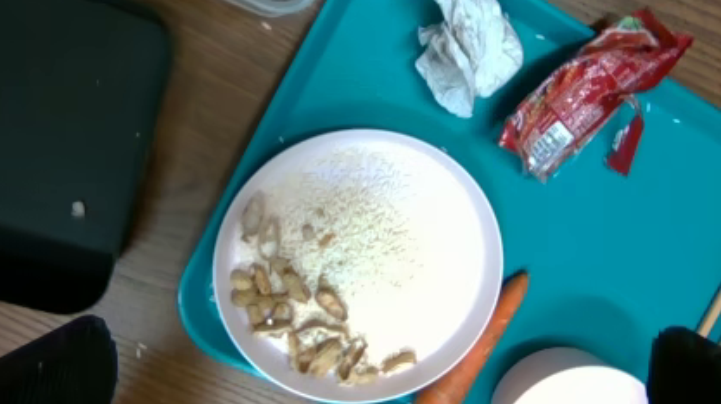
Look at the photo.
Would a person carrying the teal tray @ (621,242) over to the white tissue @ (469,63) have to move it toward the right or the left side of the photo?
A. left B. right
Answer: A
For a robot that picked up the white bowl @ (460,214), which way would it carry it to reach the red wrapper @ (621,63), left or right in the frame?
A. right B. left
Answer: A
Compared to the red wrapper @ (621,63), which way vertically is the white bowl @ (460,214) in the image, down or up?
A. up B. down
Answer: B
